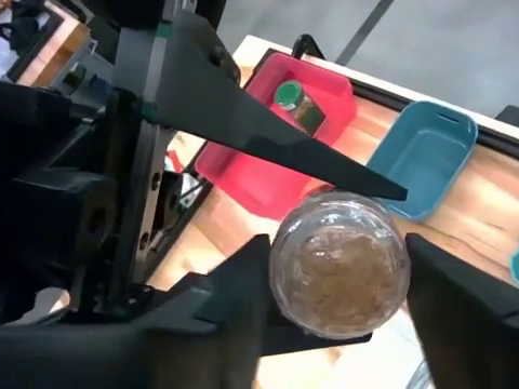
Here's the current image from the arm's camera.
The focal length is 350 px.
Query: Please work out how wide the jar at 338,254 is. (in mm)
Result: About 36 millimeters across.
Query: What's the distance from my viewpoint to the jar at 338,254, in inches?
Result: It's about 3 inches away.
